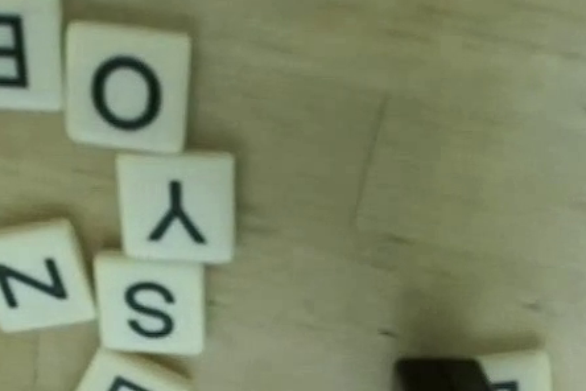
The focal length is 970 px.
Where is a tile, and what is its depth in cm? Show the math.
Pixel: (130, 61)
Edge pixels: (67, 81), (189, 94)
Apparent size = sqrt((189 - 67)^2 + (94 - 81)^2) = 123 px
Physical size ≈ 1.9 cm
Depth = focal length * physical size / apparent size = 970 * 1.9 / 123 = 15.0 cm
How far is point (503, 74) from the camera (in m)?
0.145
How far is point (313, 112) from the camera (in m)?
0.151
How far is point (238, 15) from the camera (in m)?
0.144
